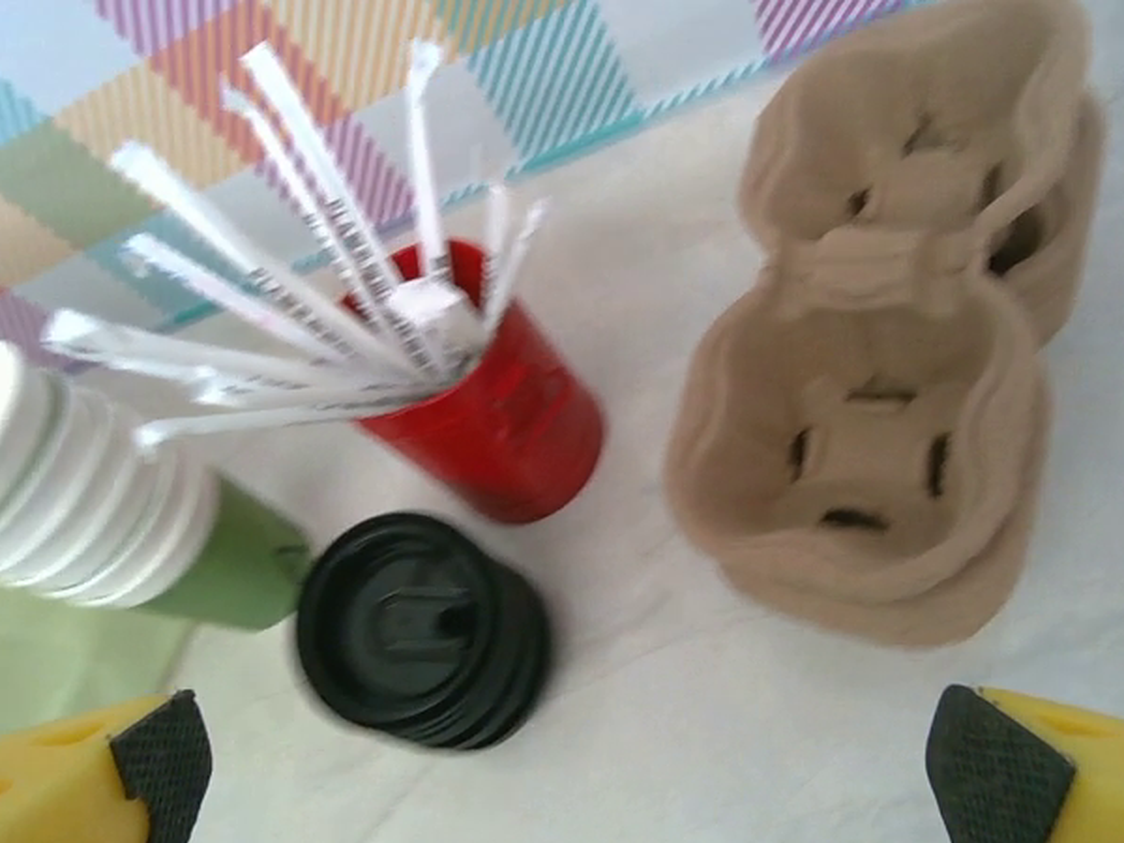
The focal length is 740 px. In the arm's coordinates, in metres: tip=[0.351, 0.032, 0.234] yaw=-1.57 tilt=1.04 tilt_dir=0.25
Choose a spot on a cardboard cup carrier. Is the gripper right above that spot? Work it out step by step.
Cardboard cup carrier: pixel (883, 431)
Going straight down, the gripper lands at: (799, 831)
Error right in the picture ~ 0.057 m
Error up in the picture ~ 0.121 m
Picture right, in the arm's axes = (cos(yaw), sin(yaw)) = (cos(-1.57), sin(-1.57)) = (0.001, -1.000)
Picture up, in the arm's axes = (-sin(yaw), cos(yaw)) = (1.000, 0.001)
Move = error right * picture right + error up * picture up = 0.057 * (0.001, -1.000) + 0.121 * (1.000, 0.001) = (0.121, -0.057) m
Target = tip + move = (0.351, 0.032) + (0.121, -0.057) = (0.472, -0.025) m
Length of the move = sqrt(0.121**2 + (-0.057)**2) = 0.134 m
Lined up (within 0.02 m)? 0.134 >= 0.02, so no
